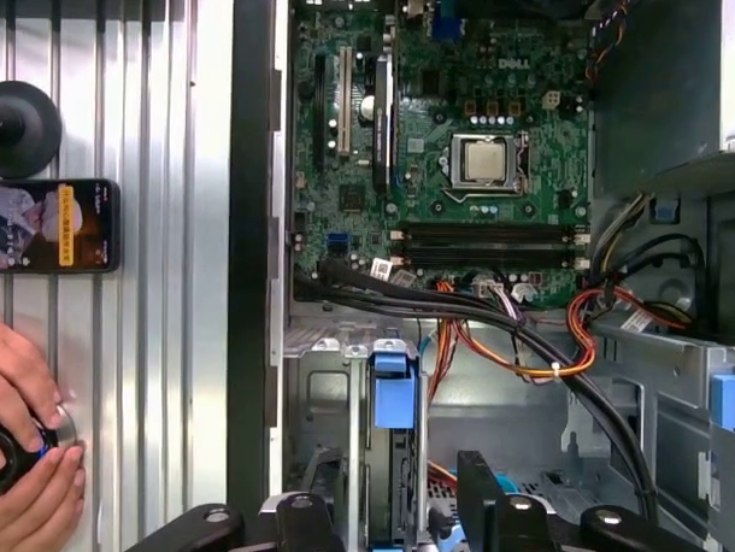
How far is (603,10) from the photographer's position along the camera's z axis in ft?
1.23

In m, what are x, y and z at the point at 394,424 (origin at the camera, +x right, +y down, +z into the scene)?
(0.015, 0.079, 0.253)

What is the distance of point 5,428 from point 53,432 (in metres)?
0.04

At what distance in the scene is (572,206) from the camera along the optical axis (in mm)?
391

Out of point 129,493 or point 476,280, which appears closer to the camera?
point 476,280

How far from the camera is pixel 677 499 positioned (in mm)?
268

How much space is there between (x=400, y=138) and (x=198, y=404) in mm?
285

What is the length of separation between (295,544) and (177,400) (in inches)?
14.15

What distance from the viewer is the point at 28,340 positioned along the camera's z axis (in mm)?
412

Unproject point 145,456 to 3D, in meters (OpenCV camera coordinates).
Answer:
(-0.194, 0.158, 0.415)

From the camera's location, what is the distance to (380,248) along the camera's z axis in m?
0.39

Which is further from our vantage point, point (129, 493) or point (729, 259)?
point (129, 493)

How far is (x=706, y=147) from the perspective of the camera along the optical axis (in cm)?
26.1

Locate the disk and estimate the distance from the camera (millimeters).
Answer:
[390, 448], 258 millimeters

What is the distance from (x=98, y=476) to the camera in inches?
16.33

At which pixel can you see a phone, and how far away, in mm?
[54, 224], 403 mm

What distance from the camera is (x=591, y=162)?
1.301 feet

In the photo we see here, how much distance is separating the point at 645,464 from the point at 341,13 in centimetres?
39.6

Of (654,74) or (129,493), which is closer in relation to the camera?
(654,74)
